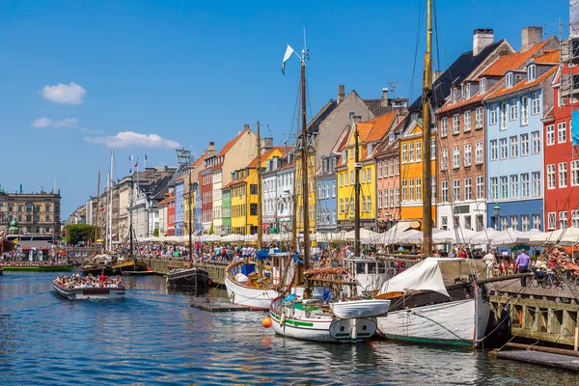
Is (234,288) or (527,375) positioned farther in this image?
(234,288)

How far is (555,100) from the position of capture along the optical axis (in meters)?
59.2

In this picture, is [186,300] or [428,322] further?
[186,300]

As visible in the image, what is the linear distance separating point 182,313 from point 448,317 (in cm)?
2186

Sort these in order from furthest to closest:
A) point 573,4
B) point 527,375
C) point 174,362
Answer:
point 573,4 → point 174,362 → point 527,375

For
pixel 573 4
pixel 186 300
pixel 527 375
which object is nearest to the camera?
pixel 527 375

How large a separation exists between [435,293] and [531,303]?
3.74m

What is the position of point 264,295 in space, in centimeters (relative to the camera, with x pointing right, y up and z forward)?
(-142, -592, 5309)

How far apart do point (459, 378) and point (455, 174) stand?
44.2 m

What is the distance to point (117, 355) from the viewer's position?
116ft

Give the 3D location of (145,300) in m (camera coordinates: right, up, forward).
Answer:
(-9.73, -7.25, 62.19)

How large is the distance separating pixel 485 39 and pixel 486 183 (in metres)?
16.4

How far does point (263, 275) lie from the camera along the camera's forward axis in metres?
58.5

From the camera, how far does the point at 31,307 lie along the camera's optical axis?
187 feet

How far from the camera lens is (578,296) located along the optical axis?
31250 mm

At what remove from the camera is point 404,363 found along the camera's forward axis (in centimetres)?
3134

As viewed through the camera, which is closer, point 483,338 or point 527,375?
point 527,375

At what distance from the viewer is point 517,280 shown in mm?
36688

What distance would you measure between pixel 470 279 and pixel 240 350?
9.31 metres

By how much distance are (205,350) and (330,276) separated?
7.75 meters

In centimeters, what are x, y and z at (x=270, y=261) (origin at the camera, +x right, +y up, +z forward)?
(-123, -452, 6038)

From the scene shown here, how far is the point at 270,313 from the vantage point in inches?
1613

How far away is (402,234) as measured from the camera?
177 feet
